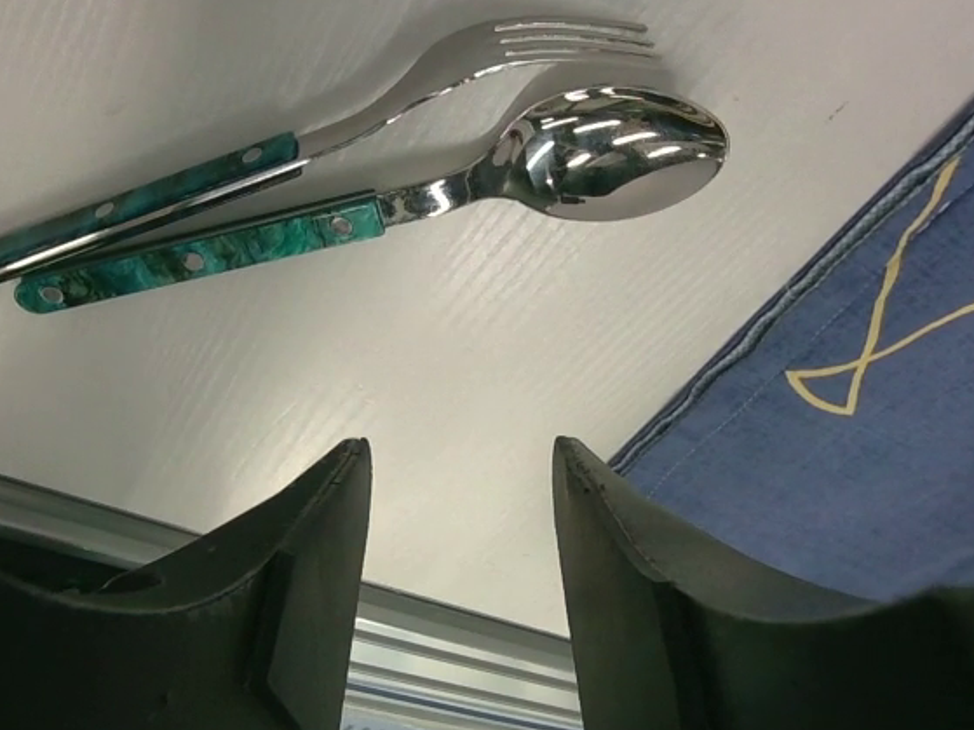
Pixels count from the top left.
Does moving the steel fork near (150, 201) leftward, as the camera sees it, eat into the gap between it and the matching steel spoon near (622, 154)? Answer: no
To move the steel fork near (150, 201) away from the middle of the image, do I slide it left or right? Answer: left
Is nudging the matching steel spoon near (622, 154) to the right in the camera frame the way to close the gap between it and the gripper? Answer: no
